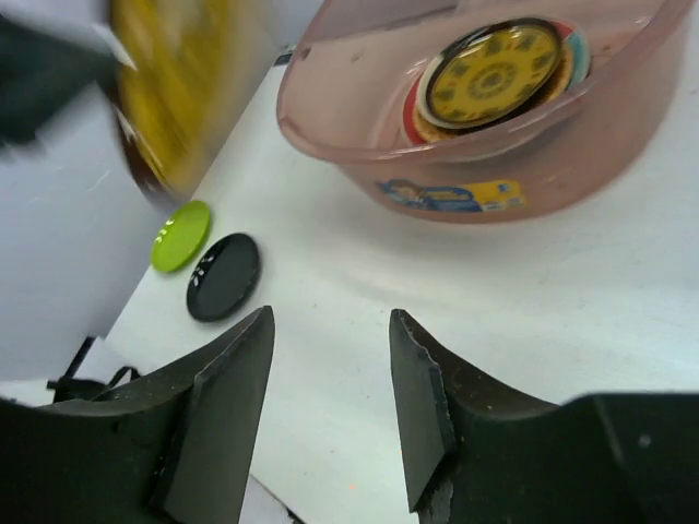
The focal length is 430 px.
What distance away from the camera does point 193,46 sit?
0.841 metres

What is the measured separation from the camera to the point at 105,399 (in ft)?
0.234

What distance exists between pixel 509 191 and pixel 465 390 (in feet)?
1.096

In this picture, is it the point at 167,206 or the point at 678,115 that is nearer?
the point at 678,115

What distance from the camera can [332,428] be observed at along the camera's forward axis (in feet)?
1.468

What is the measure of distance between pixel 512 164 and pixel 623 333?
162 mm

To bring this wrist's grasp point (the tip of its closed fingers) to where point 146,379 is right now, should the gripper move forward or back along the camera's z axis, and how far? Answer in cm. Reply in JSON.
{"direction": "back", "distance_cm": 6.9}

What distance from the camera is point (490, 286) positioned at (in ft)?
1.382

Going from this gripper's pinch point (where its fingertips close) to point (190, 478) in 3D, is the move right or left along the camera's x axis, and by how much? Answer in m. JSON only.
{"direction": "left", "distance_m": 0.020}

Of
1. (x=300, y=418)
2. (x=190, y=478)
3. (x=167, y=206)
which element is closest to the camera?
(x=190, y=478)

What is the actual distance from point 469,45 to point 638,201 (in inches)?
10.71

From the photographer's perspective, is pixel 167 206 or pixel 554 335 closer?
pixel 554 335

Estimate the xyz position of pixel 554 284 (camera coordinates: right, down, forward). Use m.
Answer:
(0.186, 0.014, 0.388)

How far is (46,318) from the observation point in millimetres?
760

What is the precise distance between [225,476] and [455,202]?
0.361m

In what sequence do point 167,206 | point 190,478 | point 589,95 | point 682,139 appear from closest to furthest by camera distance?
point 190,478, point 589,95, point 682,139, point 167,206

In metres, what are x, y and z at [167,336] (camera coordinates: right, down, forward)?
(-0.295, 0.110, 0.689)

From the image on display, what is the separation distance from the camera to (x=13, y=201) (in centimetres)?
69.1

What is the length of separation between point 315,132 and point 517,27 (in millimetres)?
257

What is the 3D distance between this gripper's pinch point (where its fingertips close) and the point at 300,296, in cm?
41.7

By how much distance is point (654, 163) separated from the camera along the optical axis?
15.16 inches

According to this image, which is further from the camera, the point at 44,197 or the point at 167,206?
the point at 167,206

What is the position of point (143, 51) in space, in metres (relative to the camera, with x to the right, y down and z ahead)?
(-0.379, -0.398, 0.776)

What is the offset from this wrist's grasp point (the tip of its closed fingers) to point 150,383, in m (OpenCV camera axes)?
(-0.031, 0.005, -0.070)

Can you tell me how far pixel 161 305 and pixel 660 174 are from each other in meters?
0.724

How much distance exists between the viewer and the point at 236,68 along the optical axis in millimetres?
917

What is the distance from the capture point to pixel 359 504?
1.298ft
